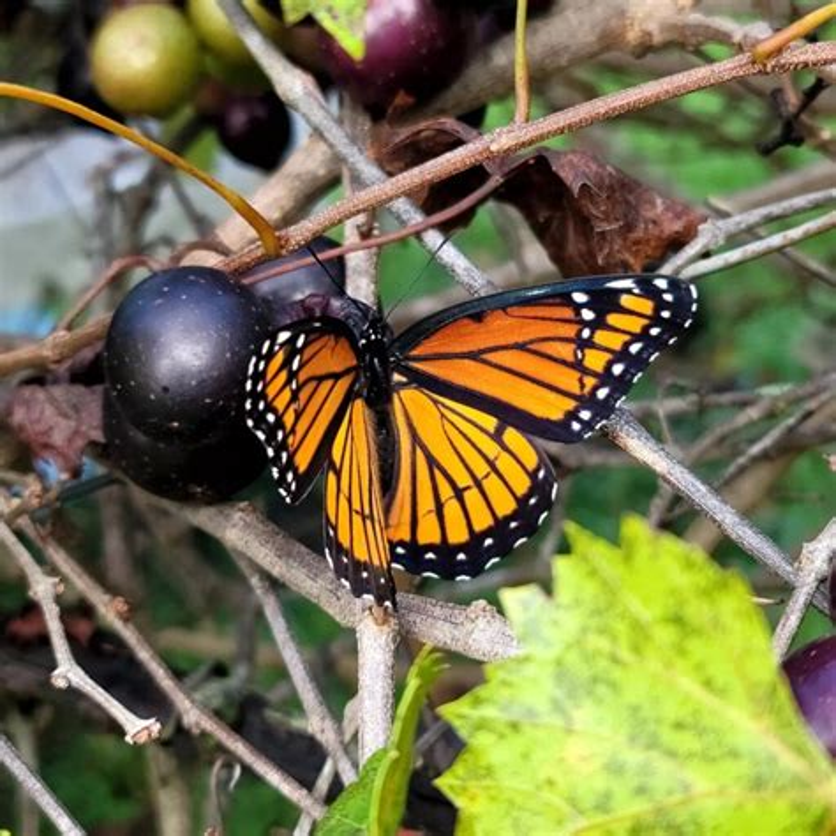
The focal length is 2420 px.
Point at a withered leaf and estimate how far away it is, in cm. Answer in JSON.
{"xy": [556, 200], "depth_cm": 37.6}
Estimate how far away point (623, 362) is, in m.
0.329
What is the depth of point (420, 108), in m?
0.394
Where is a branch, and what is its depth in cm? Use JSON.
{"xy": [339, 600], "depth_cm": 33.1}
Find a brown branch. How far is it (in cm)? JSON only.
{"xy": [298, 671], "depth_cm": 34.6}
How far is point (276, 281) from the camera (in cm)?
36.3
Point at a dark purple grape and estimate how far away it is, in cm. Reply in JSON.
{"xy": [184, 353], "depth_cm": 33.9}
